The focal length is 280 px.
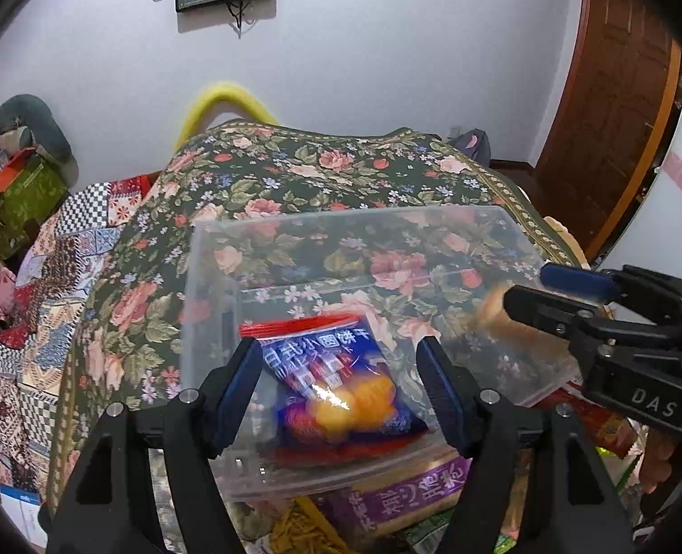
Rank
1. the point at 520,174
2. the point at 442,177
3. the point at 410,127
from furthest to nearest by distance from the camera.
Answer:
the point at 520,174 > the point at 410,127 > the point at 442,177

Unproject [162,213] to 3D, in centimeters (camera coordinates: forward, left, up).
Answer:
(31.3, 24.4, 8.4)

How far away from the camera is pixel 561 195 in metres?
1.45

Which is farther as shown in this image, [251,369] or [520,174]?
[520,174]

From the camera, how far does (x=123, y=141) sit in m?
0.89

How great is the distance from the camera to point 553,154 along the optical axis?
142.1 cm

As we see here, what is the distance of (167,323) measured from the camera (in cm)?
19.7

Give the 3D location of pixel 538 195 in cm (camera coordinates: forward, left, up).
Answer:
(155.5, -142.0, 57.1)

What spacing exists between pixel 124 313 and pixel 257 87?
1.18 m

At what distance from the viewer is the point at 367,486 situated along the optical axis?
124 mm

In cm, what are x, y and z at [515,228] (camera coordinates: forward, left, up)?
(20.5, -15.3, 4.2)

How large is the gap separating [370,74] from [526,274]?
1.28 metres

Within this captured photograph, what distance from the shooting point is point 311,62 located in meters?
0.94

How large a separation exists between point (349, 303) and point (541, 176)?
7.240 ft

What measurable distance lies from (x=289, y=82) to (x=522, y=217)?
1.13 meters

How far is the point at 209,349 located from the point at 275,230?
8.9 centimetres

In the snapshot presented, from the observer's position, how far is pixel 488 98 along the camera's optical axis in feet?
4.10

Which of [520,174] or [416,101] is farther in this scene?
[520,174]

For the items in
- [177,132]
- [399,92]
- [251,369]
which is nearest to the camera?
[251,369]

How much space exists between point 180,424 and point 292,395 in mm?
73

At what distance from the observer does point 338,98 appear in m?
1.12

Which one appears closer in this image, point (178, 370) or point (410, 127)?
point (178, 370)

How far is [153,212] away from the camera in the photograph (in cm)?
31.9
